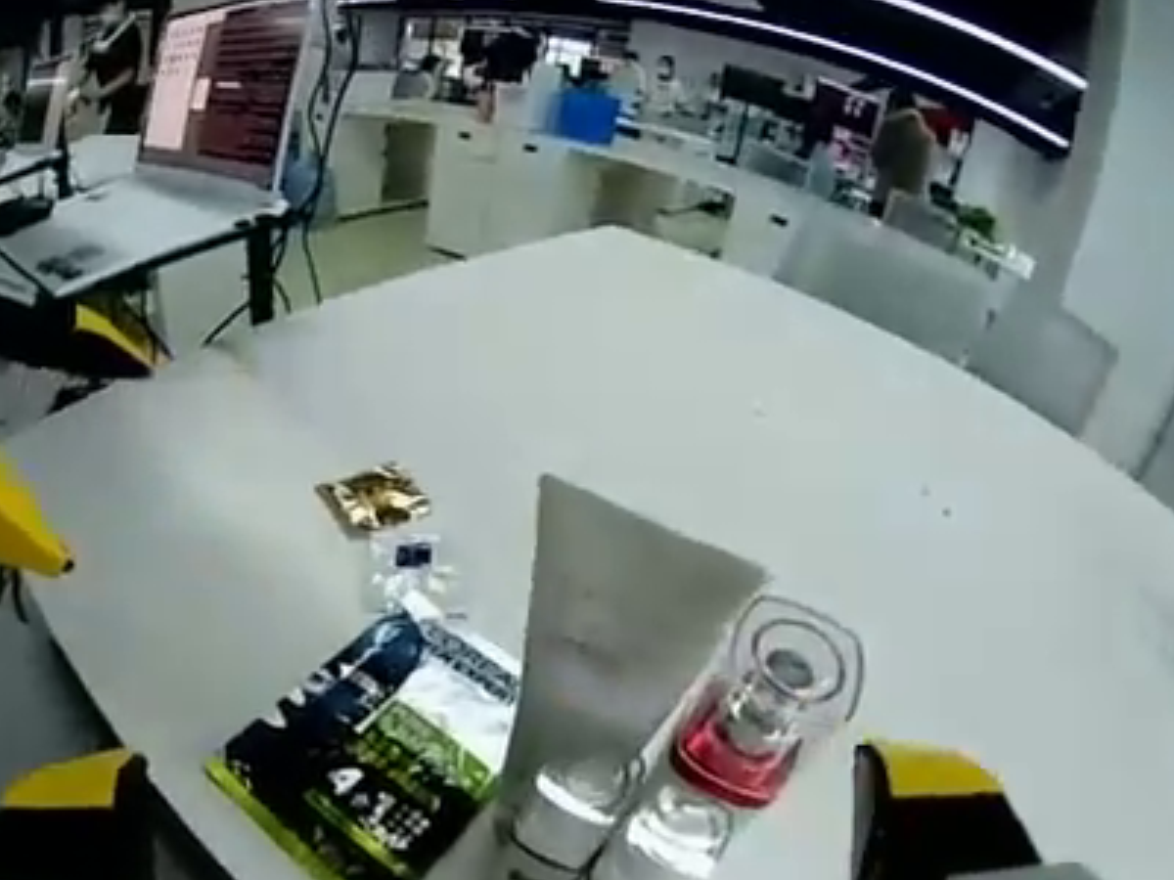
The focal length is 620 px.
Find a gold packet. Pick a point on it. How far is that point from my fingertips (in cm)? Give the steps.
Where the fingertips would meet: pixel (556, 737), depth ≈ 12.8 cm
Gold packet: pixel (377, 500), depth ≈ 42.2 cm
Forward = object depth - fingertip depth = 42.2 - 12.8 = 29.4 cm
Right of the fingertips ≈ -10.0 cm
Down from the fingertips ≈ -4.5 cm
Total distance = √(forward² + right² + down²) = √(29.4² + (-10.0)² + (-4.5)²) = 31.4 cm
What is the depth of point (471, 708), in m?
0.297
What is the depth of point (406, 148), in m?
3.408
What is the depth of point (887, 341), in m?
0.884
